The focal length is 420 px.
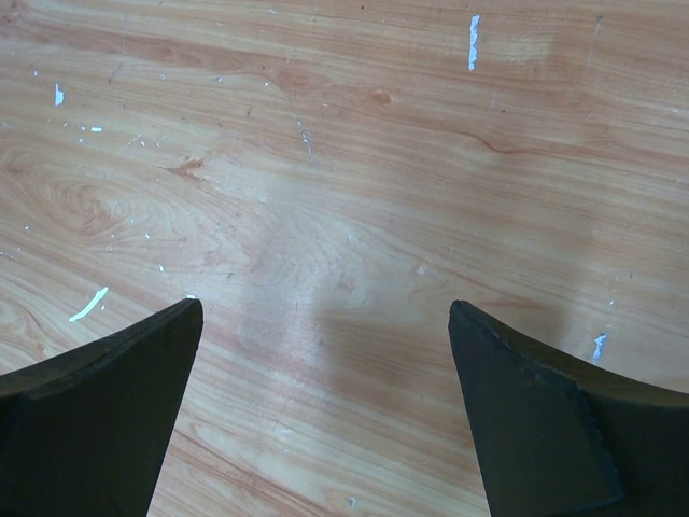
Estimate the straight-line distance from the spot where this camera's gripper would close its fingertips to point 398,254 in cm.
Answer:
5.7

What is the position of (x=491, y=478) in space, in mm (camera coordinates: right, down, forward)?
(40, 59, 110)

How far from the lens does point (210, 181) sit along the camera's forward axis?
0.738 ft

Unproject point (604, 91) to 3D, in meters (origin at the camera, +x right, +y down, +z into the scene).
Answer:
(0.109, -0.068, 0.171)

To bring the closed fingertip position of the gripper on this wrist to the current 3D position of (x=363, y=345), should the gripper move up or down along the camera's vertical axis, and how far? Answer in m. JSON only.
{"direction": "down", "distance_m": 0.022}

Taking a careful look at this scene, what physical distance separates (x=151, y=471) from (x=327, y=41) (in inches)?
7.84

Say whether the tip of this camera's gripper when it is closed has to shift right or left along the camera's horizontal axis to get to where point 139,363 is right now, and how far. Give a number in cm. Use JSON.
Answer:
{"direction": "left", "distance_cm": 4.4}

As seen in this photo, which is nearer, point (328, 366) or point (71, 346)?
point (328, 366)

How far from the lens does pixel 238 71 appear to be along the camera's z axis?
0.23 m

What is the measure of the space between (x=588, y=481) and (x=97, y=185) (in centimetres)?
27.2

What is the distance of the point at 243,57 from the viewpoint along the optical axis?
22.6 cm

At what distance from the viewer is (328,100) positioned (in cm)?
20.9

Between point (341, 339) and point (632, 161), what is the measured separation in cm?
14.3

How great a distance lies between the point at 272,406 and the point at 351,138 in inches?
5.35

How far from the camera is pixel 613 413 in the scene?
0.06 m

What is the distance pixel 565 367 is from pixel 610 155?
0.12m

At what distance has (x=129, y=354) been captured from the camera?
0.326 ft

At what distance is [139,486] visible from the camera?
0.10 meters

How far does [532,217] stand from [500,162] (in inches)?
1.09

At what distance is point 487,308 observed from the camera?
178mm

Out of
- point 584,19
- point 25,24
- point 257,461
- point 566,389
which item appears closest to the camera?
point 566,389

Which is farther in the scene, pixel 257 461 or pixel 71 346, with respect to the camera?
pixel 71 346

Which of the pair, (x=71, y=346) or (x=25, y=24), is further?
(x=25, y=24)

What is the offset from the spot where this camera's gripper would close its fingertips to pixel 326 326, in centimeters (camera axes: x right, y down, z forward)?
(-0.1, 1.4, 5.0)

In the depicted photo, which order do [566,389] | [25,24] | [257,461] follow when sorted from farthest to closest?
1. [25,24]
2. [257,461]
3. [566,389]

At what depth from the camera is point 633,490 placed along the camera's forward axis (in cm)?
6.1

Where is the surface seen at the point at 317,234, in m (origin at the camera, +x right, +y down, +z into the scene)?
(-0.012, -0.010, 0.204)
